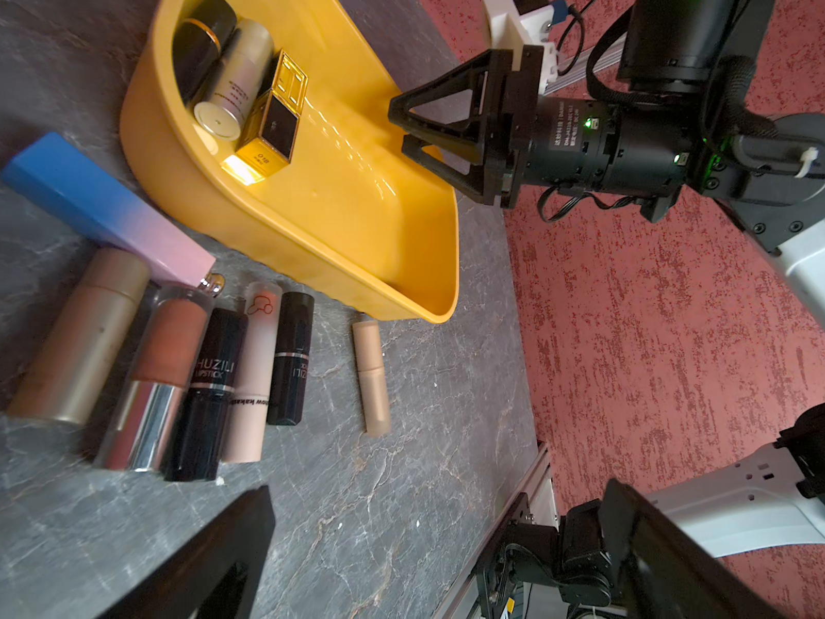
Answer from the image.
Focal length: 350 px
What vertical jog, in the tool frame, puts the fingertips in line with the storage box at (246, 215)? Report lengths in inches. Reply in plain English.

Estimate: 2.0 inches up.

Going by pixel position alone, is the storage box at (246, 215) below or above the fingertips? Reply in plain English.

In the picture, the storage box at (246, 215) is above the fingertips.

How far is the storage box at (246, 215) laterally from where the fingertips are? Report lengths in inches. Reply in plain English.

Best guess: 3.3 inches to the left.

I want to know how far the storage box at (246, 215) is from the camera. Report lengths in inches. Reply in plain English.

6.1 inches from the camera.

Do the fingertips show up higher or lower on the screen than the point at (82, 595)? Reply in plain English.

In the camera image, the fingertips appear higher than the point at (82, 595).

